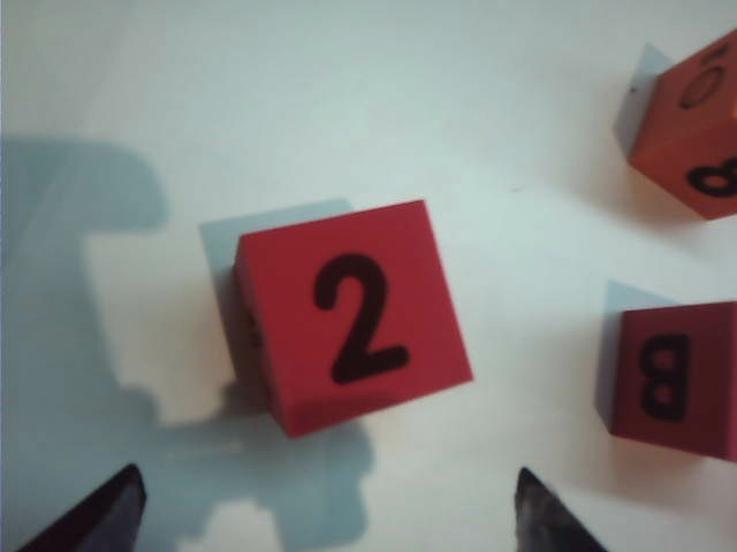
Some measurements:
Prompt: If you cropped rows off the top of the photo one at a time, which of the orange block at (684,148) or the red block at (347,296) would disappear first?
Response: The orange block.

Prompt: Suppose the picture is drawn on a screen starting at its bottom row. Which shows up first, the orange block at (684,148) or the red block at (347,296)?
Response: The red block.

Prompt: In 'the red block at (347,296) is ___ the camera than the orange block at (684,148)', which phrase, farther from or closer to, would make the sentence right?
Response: Closer to.

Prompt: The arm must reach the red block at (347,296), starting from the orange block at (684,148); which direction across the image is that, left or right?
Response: Left.

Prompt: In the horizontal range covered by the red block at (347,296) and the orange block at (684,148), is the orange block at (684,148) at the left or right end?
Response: Right.

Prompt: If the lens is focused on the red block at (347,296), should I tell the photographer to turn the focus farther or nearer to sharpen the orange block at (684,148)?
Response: Farther.

